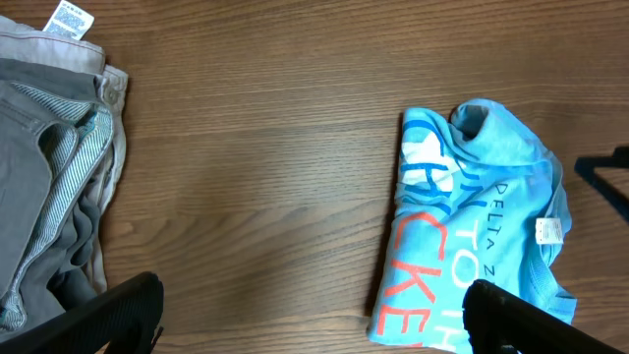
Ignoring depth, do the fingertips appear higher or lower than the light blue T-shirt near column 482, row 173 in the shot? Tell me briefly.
In the shot, the fingertips appear lower than the light blue T-shirt near column 482, row 173.
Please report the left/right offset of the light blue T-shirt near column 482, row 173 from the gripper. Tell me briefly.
Roughly 17.9 cm right for the light blue T-shirt.
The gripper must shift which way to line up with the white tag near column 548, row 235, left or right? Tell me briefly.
Hmm, right.
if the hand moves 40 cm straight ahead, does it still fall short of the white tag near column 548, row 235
no
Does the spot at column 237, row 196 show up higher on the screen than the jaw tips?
Yes.
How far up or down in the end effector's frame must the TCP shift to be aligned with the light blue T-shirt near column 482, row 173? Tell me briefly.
Go 7.4 cm down.
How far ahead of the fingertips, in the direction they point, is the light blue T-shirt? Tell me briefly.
23.8 cm from the fingertips.
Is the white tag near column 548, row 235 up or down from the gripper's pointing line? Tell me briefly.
The gripper should go down.
